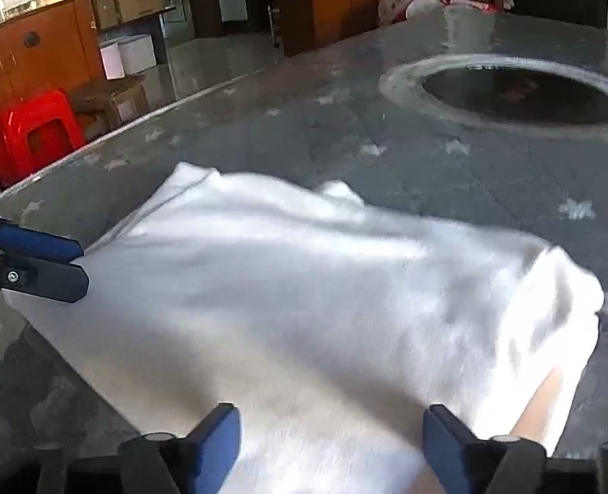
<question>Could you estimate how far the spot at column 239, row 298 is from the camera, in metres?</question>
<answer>0.226 metres.</answer>
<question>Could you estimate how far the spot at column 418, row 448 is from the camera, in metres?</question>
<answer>0.152 metres.</answer>
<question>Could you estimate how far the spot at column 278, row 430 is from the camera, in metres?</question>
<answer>0.170 metres.</answer>
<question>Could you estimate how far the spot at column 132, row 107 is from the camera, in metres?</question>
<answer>2.037 metres.</answer>
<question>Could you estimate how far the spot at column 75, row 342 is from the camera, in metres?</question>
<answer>0.223 metres.</answer>
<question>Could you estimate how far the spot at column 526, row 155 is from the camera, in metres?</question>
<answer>0.373 metres.</answer>
